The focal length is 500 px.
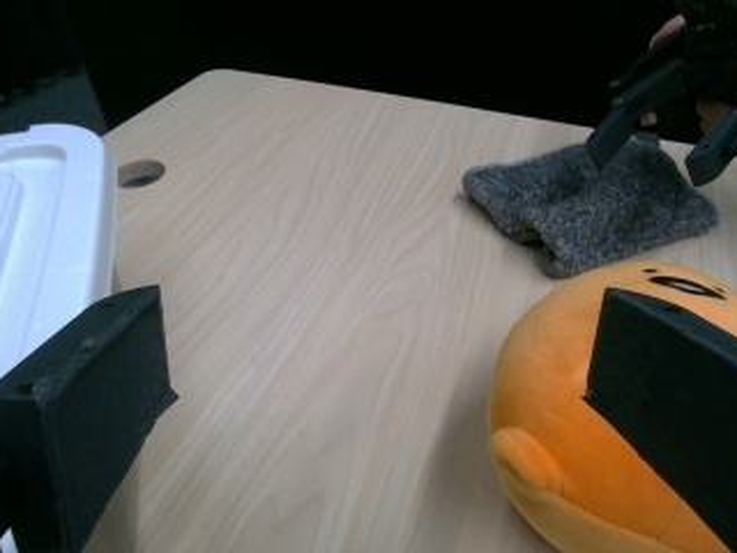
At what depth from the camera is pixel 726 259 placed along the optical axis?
38.3 centimetres

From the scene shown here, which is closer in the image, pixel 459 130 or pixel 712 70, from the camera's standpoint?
pixel 712 70

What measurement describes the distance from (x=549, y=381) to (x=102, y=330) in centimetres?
16.8

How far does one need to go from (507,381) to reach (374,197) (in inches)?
9.88

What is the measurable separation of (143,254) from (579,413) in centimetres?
31.3

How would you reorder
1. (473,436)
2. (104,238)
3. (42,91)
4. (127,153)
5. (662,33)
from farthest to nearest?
(42,91), (127,153), (662,33), (473,436), (104,238)

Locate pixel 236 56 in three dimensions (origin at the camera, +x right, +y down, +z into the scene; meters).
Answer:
(-0.342, -0.567, 1.265)

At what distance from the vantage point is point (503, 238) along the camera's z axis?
393 millimetres

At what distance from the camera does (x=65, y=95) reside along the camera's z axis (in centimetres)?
215.4

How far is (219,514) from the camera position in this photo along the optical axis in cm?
23.3

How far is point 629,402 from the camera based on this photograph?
0.295 feet

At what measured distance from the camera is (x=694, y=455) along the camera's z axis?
78 mm

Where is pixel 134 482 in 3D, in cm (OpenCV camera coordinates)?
(-11.7, 10.3, 24.1)

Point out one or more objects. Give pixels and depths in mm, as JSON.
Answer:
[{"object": "plush", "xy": [558, 404], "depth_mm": 189}]

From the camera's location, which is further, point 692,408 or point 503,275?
point 503,275

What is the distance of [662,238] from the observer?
1.251 ft

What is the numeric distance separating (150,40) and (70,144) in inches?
59.20

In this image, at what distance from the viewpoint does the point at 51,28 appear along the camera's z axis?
2219mm
